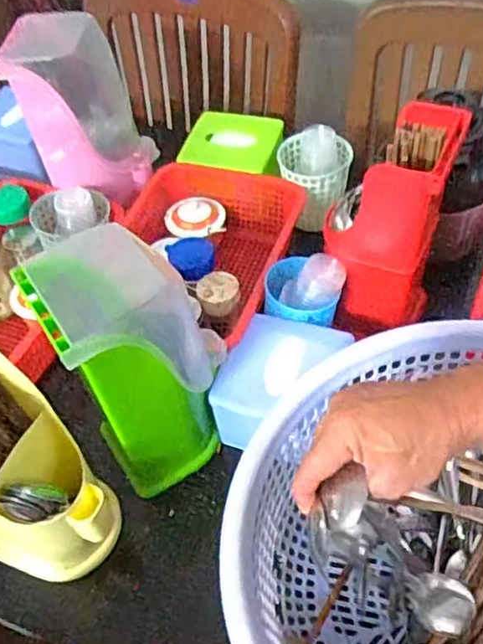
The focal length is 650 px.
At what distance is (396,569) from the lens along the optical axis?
0.551m

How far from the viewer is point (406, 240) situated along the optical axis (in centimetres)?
66.1

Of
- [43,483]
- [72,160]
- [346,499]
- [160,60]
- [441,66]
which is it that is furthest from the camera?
[160,60]

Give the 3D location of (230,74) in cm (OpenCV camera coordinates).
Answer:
(-1.7, -40.4, 108.0)

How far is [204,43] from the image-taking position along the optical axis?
1055mm

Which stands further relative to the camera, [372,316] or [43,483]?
[372,316]

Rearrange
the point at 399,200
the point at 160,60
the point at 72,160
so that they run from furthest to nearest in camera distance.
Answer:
the point at 160,60
the point at 72,160
the point at 399,200

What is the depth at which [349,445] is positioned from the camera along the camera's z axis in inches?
17.06

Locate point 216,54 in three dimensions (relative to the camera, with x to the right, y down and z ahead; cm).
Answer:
(-4.0, -43.0, 106.3)

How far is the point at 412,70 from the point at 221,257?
416 millimetres

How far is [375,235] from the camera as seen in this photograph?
26.48 inches

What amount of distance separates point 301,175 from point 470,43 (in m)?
0.328

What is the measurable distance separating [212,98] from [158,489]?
0.706m

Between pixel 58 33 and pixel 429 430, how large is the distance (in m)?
0.659

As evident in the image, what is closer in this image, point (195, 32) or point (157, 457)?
point (157, 457)

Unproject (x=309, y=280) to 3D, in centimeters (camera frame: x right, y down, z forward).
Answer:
(7.5, -4.5, 71.1)

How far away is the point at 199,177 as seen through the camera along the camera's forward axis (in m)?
0.882

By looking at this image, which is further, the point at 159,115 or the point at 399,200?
the point at 159,115

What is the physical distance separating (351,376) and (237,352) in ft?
0.440

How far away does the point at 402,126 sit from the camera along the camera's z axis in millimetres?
670

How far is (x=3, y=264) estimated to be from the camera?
2.738 feet

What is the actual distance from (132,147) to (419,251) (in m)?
0.414

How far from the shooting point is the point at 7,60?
0.738 meters
